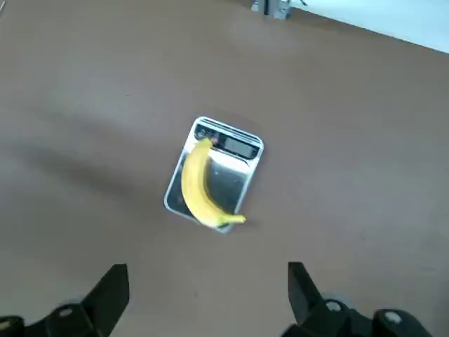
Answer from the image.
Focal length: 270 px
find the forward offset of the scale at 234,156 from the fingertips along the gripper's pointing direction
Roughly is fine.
39 centimeters.

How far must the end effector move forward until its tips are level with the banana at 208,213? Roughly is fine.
35 centimeters.

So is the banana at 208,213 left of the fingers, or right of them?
Left.

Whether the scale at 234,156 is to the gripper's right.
Yes.

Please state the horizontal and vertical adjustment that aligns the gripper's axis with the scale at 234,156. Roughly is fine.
Right 3 centimeters, up 4 centimeters.

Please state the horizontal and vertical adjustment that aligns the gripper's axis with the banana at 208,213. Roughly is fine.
Left 3 centimeters, down 7 centimeters.

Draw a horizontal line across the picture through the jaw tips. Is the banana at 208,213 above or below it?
Above.

